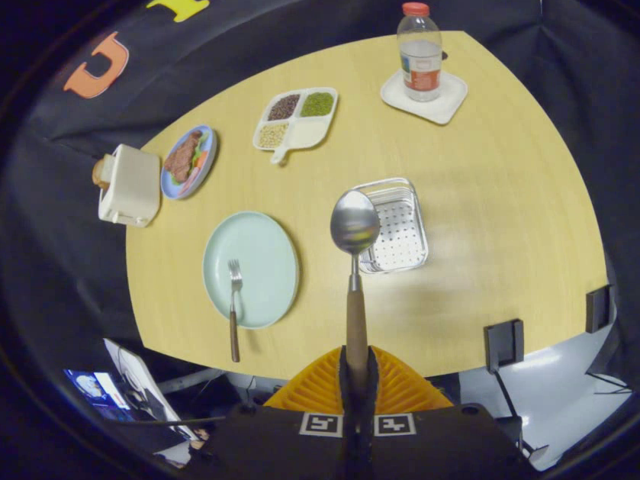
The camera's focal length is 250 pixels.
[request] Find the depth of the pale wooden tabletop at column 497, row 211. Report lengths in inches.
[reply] 10.7 in.
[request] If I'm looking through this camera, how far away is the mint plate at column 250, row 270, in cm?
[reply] 40.7 cm.
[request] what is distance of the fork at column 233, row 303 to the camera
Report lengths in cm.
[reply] 39.1 cm.
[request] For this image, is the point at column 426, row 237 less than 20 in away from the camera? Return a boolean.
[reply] True
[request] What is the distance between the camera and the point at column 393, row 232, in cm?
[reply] 32.2 cm.
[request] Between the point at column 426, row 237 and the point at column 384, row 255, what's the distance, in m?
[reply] 0.064 m.
